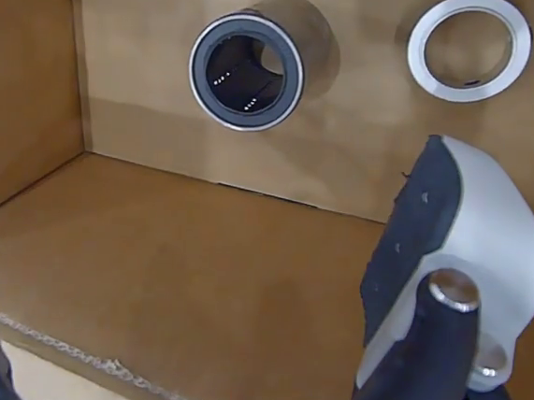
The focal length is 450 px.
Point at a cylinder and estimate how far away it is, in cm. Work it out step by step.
Location: (289, 35)
Opposite edges: (240, 10), (285, 118)
Apparent size = sqrt((285 - 240)**2 + (118 - 10)**2) = 117 px
Physical size ~ 4.8 cm
Distance from the camera = focal length * physical size / apparent size = 450 * 4.8 / 117 = 18.5 cm
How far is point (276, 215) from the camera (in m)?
0.269
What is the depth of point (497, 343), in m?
0.072
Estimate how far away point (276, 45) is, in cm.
18.1
